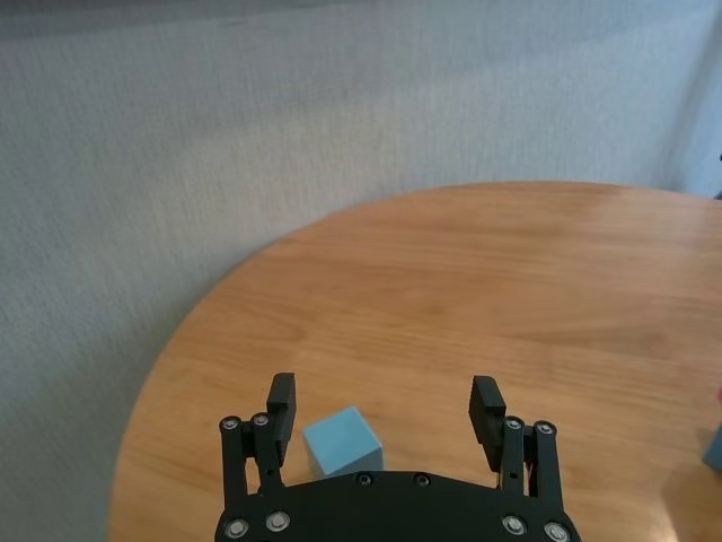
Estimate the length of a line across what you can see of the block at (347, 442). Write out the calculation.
Physical size ≈ 3.3 cm
Edge pixels: (309, 454), (375, 435)
Size in pixels = √((375 - 309)² + (454 - 435)²) = 69 px
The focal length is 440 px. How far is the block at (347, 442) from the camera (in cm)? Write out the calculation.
Depth = focal length · physical size / size in pixels = 440 · 3.3 / 69 = 21.0 cm
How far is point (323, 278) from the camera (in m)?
0.40
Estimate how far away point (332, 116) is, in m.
0.47
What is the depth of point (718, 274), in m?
0.35
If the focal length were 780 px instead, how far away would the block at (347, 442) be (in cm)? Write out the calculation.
Depth = focal length · physical size / size in pixels = 780 · 3.3 / 69 = 37.3 cm
